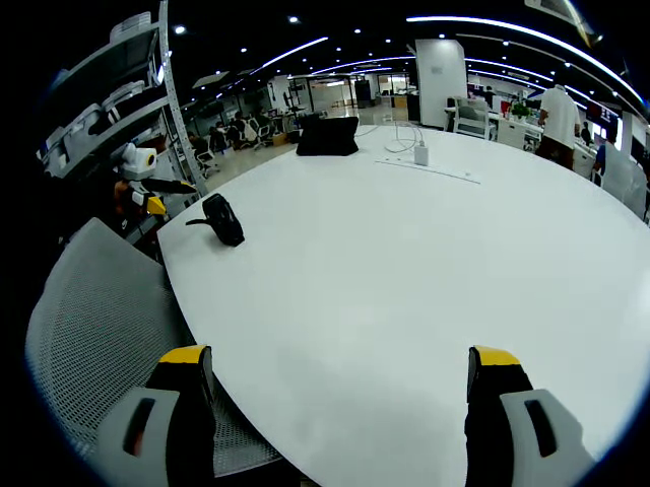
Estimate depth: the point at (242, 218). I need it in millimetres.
441 millimetres
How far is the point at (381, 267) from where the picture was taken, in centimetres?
27.2 centimetres
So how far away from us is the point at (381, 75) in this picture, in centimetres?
475.8 centimetres
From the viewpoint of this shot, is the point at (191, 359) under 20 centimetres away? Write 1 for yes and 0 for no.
1
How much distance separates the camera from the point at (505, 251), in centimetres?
24.9 centimetres
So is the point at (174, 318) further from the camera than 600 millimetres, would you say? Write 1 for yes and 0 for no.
0
